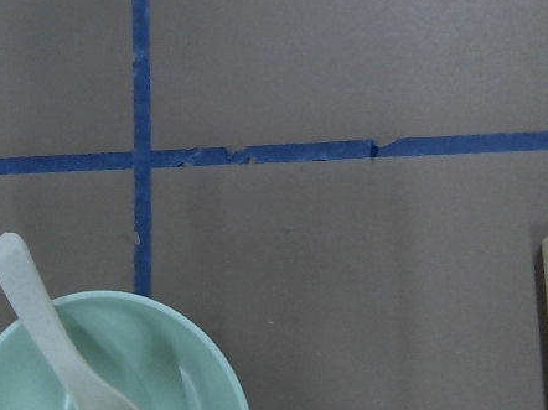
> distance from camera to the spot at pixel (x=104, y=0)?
About 33.2 cm
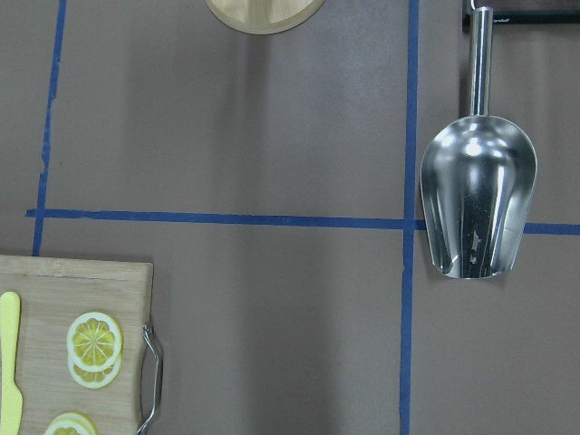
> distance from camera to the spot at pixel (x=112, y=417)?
About 41.6 cm
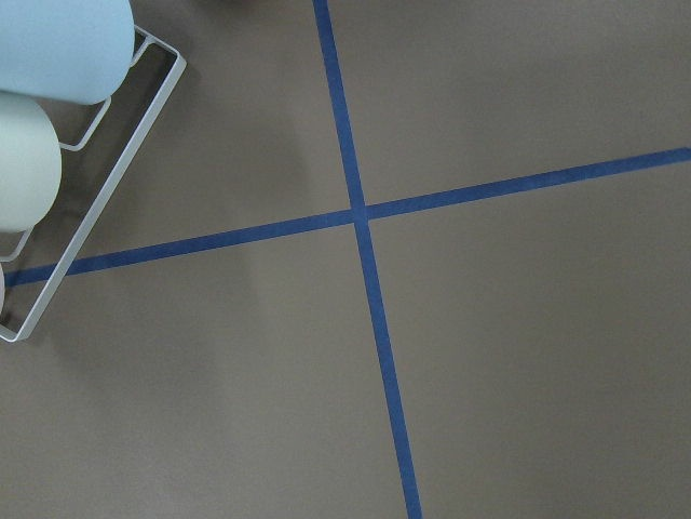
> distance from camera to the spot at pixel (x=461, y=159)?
About 34.8 cm
